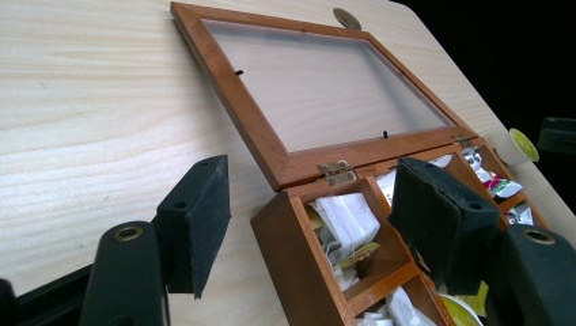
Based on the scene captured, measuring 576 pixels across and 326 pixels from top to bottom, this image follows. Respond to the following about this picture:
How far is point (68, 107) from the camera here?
0.17m

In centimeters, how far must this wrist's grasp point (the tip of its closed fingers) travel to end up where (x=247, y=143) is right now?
7.4

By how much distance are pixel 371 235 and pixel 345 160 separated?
49mm

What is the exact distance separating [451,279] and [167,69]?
0.734 feet

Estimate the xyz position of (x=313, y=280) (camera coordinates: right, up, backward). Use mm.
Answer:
(12, -58, -146)

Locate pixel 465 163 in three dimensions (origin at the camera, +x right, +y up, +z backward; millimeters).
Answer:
(157, 0, -260)

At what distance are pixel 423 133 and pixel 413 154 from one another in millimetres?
40

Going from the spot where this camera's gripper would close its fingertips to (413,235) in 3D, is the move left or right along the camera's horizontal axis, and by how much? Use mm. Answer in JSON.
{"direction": "right", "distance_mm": 28}

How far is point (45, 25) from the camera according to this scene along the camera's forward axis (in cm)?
19.4

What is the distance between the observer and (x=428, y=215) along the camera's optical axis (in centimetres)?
8.1

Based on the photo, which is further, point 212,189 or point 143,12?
point 143,12

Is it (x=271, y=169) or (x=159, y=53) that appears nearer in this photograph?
(x=271, y=169)

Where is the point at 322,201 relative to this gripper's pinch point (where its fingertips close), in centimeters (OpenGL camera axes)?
(1.0, -1.5, -5.6)

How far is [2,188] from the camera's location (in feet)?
0.46

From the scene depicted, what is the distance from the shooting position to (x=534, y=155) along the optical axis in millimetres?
401

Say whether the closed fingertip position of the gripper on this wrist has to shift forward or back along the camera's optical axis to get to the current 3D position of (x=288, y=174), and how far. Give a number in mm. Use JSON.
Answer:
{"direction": "forward", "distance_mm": 51}

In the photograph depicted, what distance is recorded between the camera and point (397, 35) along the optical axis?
480mm

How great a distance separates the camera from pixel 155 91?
208 millimetres

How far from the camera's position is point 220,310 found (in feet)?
0.52

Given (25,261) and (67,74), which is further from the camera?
(67,74)

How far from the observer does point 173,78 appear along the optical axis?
8.73 inches

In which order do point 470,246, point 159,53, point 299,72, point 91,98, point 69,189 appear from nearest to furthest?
point 470,246, point 69,189, point 91,98, point 159,53, point 299,72

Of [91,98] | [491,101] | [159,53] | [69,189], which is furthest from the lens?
[491,101]

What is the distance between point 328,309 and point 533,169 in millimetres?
498

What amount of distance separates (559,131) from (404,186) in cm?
37.6

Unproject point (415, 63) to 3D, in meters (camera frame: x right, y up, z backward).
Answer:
(0.198, 0.156, -0.458)

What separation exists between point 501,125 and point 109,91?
571mm
